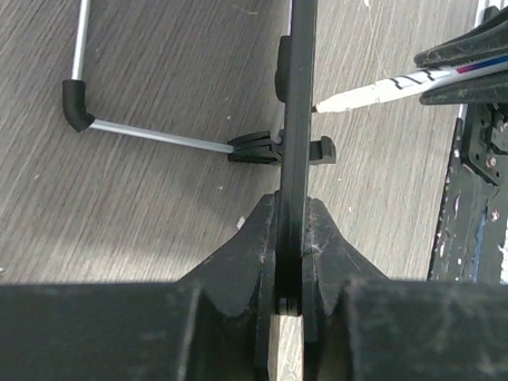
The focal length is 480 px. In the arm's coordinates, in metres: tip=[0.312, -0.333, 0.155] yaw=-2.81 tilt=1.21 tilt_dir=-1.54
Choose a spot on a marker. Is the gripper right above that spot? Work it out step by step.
Marker: pixel (426, 79)
Spot straight below the gripper: (130, 229)
Offset right in the image ≈ 0.078 m
Offset up in the image ≈ 0.062 m
Image right, in the arm's axes = (cos(yaw), sin(yaw)) = (cos(-2.81), sin(-2.81)) = (-0.946, -0.326)
Image up, in the arm's axes = (-sin(yaw), cos(yaw)) = (0.326, -0.946)
Move = offset right · image right + offset up · image up = 0.078 · (-0.946, -0.326) + 0.062 · (0.326, -0.946) = (-0.054, -0.084) m
Target = tip + move = (0.312, -0.333) + (-0.054, -0.084) = (0.258, -0.417) m
Distance to move = √((-0.054)² + (-0.084)²) = 0.100 m
Lined up (within 0.02 m)? 0.100 ≥ 0.02, so no
